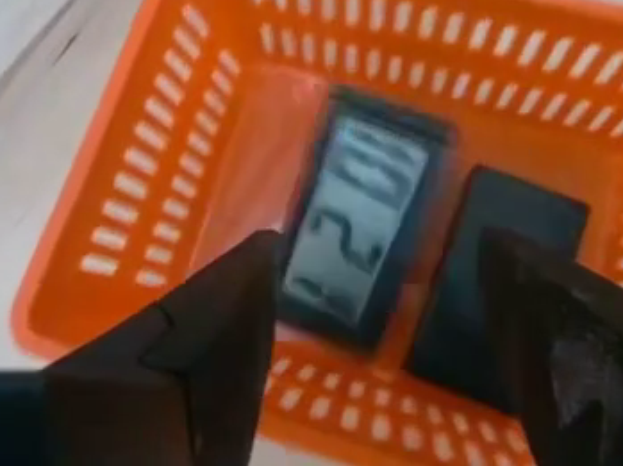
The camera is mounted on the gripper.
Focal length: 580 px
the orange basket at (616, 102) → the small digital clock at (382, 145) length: 2.7 in.
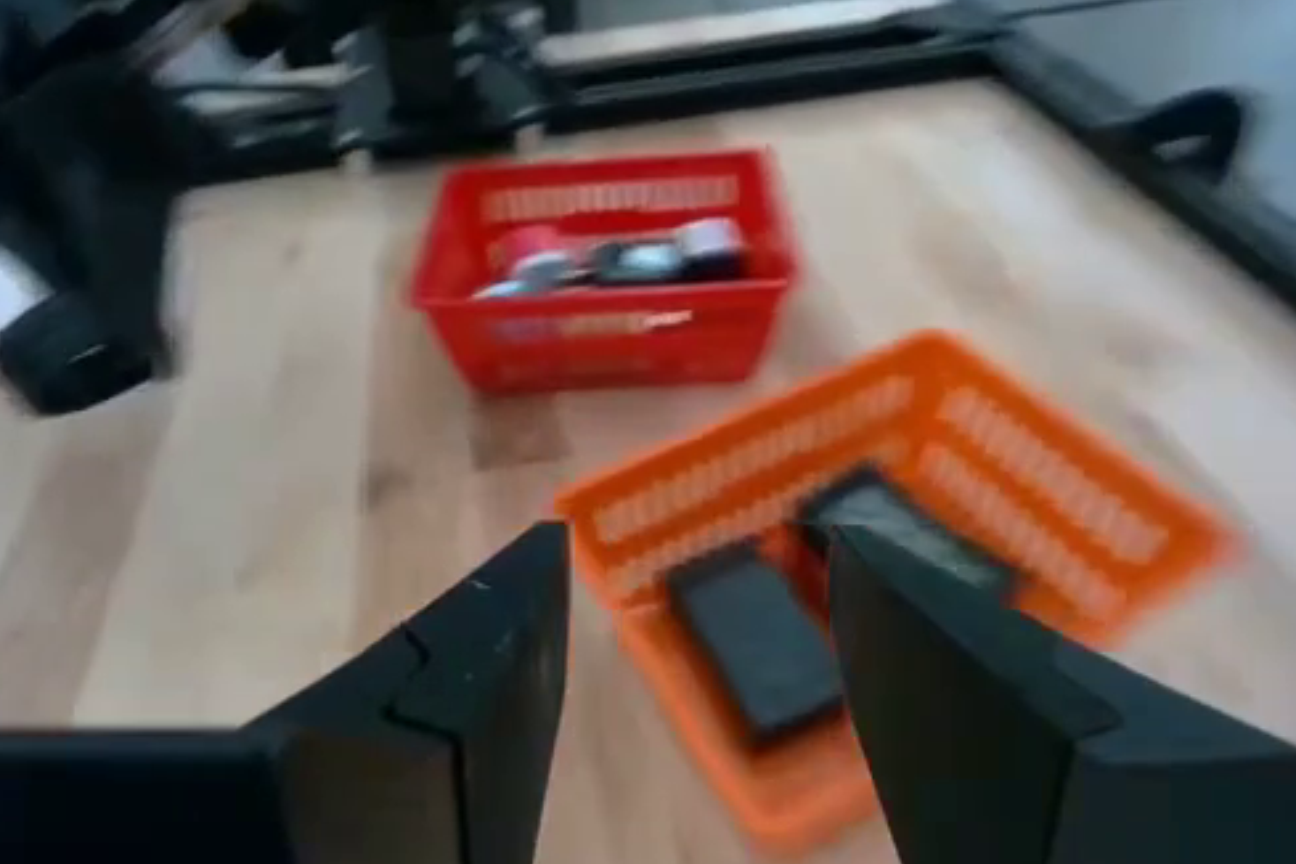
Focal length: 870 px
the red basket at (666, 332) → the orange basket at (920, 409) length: 4.0 in.
